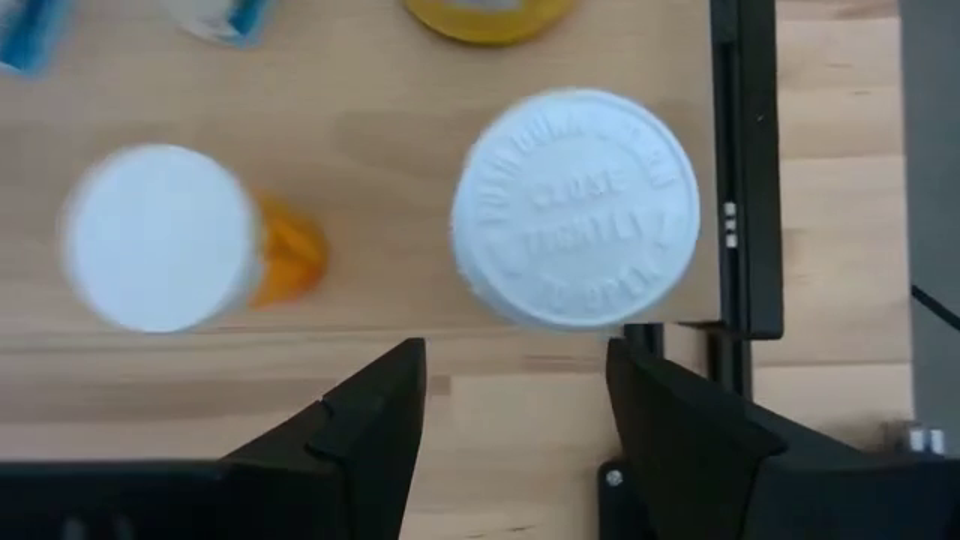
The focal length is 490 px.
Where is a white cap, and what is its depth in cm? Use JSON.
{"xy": [578, 200], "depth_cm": 8.9}
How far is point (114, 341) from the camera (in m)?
0.334
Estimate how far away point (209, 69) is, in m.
0.184
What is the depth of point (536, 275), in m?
0.090
